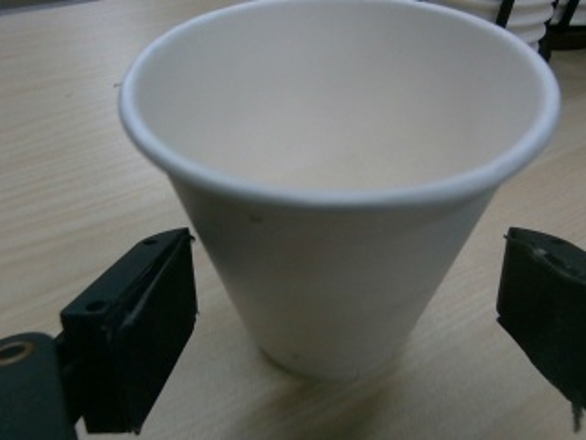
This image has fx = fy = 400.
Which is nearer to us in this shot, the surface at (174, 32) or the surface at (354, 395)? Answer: The surface at (174, 32).
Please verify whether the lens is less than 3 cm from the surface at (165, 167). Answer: Nope.
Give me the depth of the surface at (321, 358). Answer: Approx. 11.1 cm.
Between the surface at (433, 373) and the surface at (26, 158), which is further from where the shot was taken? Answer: The surface at (26, 158).
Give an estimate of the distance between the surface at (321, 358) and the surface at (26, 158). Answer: Approx. 19.6 cm.
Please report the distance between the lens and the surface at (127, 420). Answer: Approx. 7.0 cm.
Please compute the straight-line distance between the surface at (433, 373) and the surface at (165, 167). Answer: Approx. 10.8 cm.
